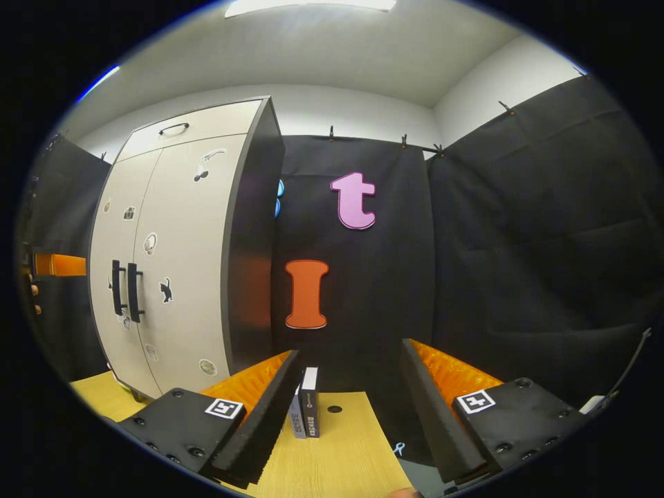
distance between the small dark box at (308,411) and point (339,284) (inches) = 22.0
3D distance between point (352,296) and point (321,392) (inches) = 21.1
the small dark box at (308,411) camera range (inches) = 17.5
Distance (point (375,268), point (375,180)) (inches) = 18.0
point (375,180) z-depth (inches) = 37.9
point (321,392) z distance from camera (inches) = 31.2
